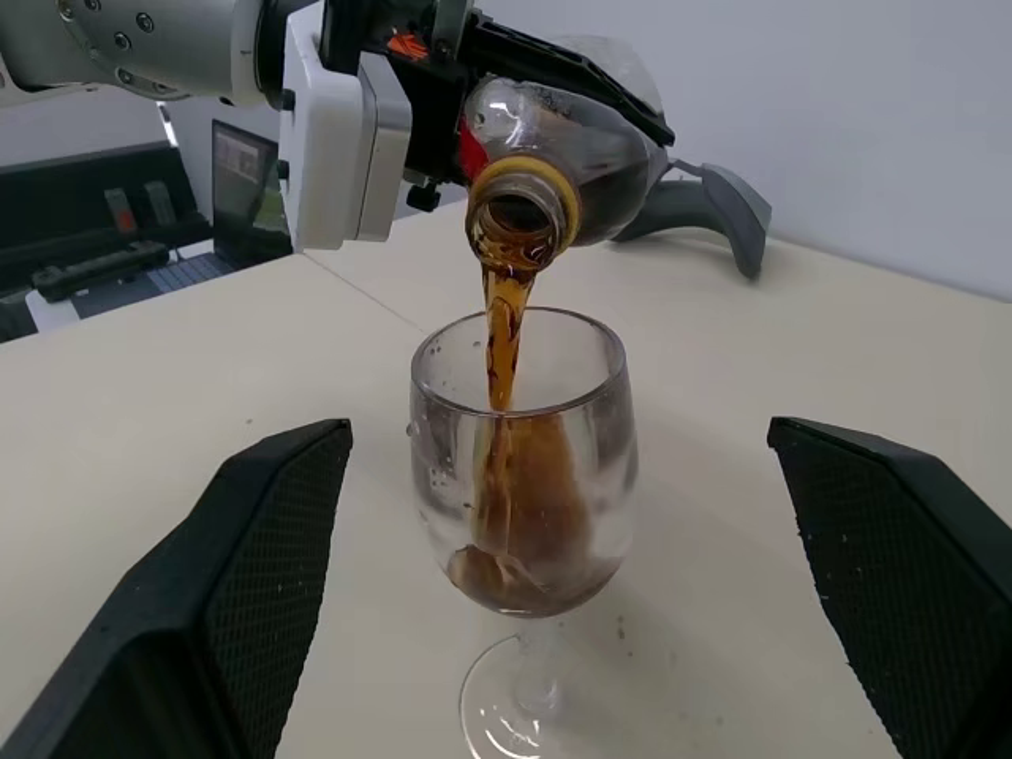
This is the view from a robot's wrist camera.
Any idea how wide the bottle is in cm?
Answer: 5.9 cm
